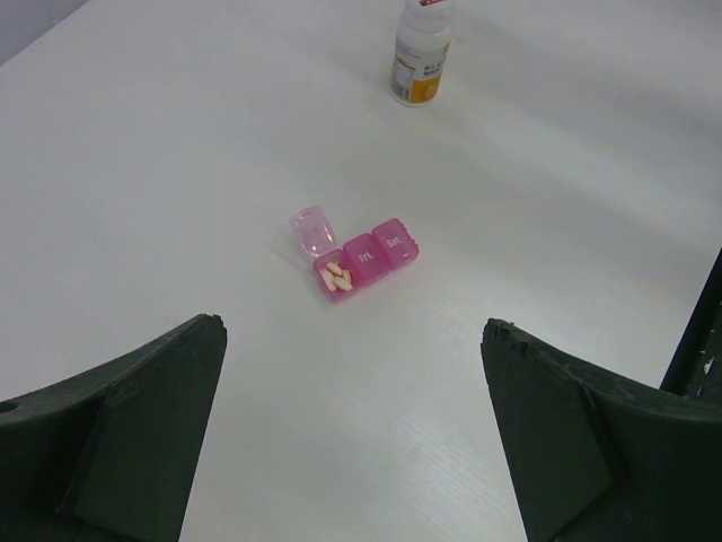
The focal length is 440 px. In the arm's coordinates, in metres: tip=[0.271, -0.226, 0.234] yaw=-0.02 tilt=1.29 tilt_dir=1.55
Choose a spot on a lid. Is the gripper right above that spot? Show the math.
Lid: pixel (317, 237)
Where the gripper would land: (355, 406)
Offset right in the image: about -0.031 m
Offset up in the image: about 0.130 m
Image right, in the arm's axes = (cos(yaw), sin(yaw)) = (cos(-0.02), sin(-0.02)) = (1.000, -0.020)
Image up, in the arm's axes = (-sin(yaw), cos(yaw)) = (0.020, 1.000)
Move = offset right * image right + offset up * image up = -0.031 * (1.000, -0.020) + 0.130 * (0.020, 1.000) = (-0.028, 0.131) m
Goal = tip + move = (0.271, -0.226) + (-0.028, 0.131) = (0.243, -0.095) m
Distance to move = sqrt((-0.028)^2 + 0.131^2) = 0.134 m
Lined up (within 0.02 m)? 0.134 >= 0.02, so no
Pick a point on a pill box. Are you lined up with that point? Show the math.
Pill box: pixel (369, 256)
Where the gripper would land: (355, 406)
Offset right in the image: about 0.012 m
Offset up in the image: about 0.117 m
Image right, in the arm's axes = (cos(yaw), sin(yaw)) = (cos(-0.02), sin(-0.02)) = (1.000, -0.020)
Image up, in the arm's axes = (-sin(yaw), cos(yaw)) = (0.020, 1.000)
Move = offset right * image right + offset up * image up = 0.012 * (1.000, -0.020) + 0.117 * (0.020, 1.000) = (0.014, 0.117) m
Goal = tip + move = (0.271, -0.226) + (0.014, 0.117) = (0.285, -0.109) m
Distance to move = sqrt(0.014^2 + 0.117^2) = 0.118 m
Lined up (within 0.02 m)? 0.118 >= 0.02, so no
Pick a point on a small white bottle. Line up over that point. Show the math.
Small white bottle: pixel (424, 25)
Where the gripper would land: (355, 406)
Offset right in the image: about 0.059 m
Offset up in the image: about 0.294 m
Image right, in the arm's axes = (cos(yaw), sin(yaw)) = (cos(-0.02), sin(-0.02)) = (1.000, -0.020)
Image up, in the arm's axes = (-sin(yaw), cos(yaw)) = (0.020, 1.000)
Move = offset right * image right + offset up * image up = 0.059 * (1.000, -0.020) + 0.294 * (0.020, 1.000) = (0.065, 0.293) m
Goal = tip + move = (0.271, -0.226) + (0.065, 0.293) = (0.336, 0.067) m
Distance to move = sqrt(0.065^2 + 0.293^2) = 0.300 m
Already lined up (within 0.02 m)? 0.300 >= 0.02, so no
